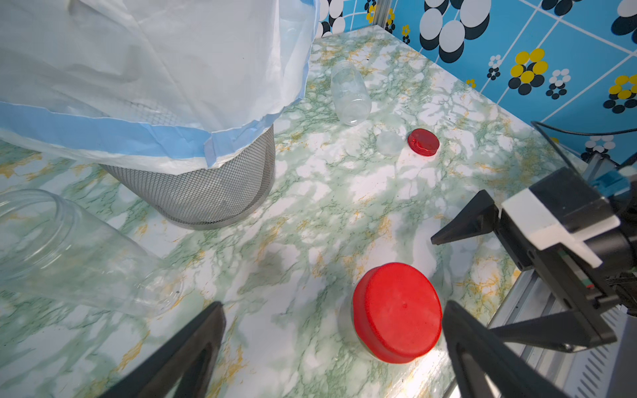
[request] The jar at <69, 259> sideways from the fingers: how far in cm? Answer in JSON. Use signs: + is left.
[reply] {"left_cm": 17.0}
[request] how far should the hand go to the side and up or down to be in front of the white plastic bag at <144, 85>
In cm, please. Answer in JSON. Count left and down as positive.
[reply] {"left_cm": 11.1, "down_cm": -7.9}
[request] Approach-axis distance from fingertips to the jar at <69, 259>, please. In cm, please. Answer in JSON.
[reply] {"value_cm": 4.8}
[request] remaining TCP advance to the white plastic bag in cm? Answer in JSON.
[reply] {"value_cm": 8.3}
